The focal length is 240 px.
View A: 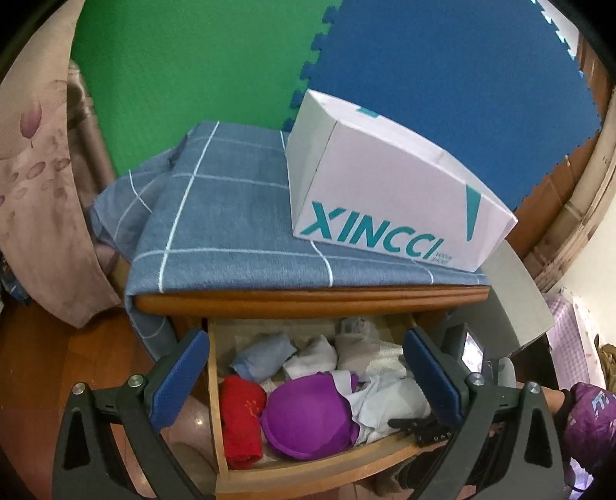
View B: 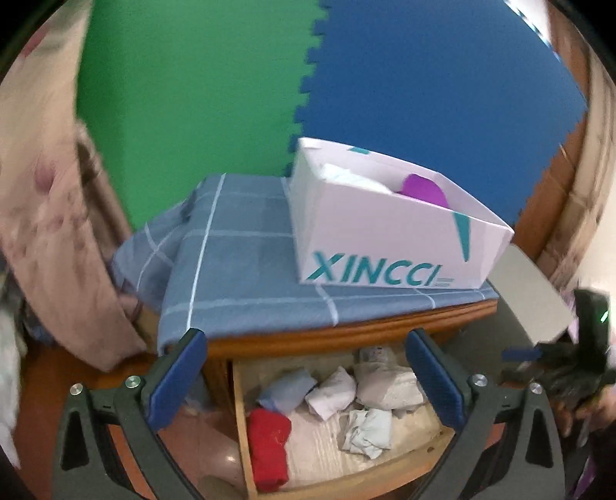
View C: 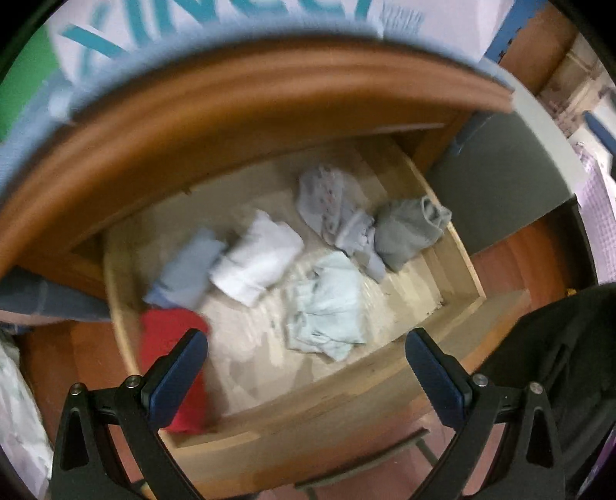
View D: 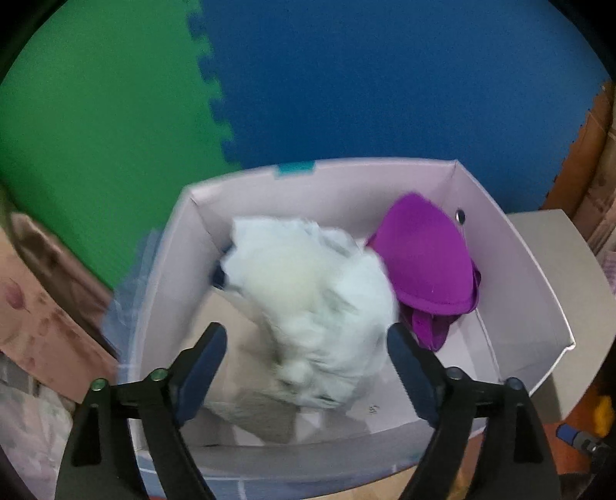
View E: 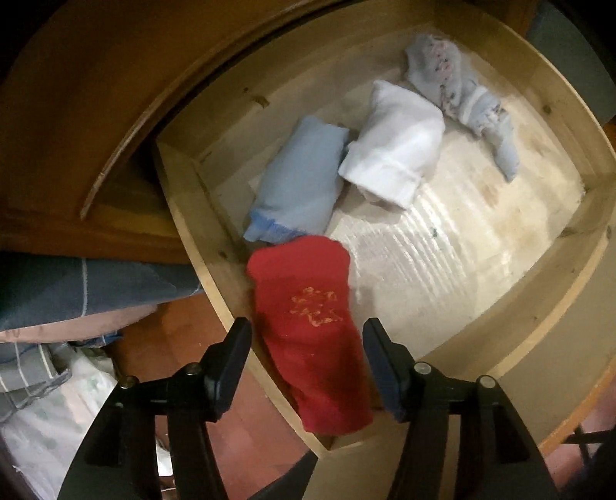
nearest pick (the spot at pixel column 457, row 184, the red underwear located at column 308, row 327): The red underwear located at column 308, row 327
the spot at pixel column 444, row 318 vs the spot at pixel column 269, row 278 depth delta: 2.1 cm
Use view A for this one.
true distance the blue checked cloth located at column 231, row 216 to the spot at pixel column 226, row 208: 1.3 cm
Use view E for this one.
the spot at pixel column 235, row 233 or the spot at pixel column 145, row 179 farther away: The spot at pixel column 235, row 233
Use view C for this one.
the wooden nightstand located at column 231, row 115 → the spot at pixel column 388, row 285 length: 25.6 cm
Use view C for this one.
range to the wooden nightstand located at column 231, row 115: 7.1 cm
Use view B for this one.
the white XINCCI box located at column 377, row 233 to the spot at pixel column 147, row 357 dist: 71.2 cm
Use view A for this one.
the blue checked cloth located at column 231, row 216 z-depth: 21.2 cm
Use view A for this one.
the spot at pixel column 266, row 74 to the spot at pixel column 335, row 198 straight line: 41.0 cm
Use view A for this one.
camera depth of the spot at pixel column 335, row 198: 19.5 cm
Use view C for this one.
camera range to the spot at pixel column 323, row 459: 10.7 cm
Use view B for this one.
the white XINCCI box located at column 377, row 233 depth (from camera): 21.9 cm
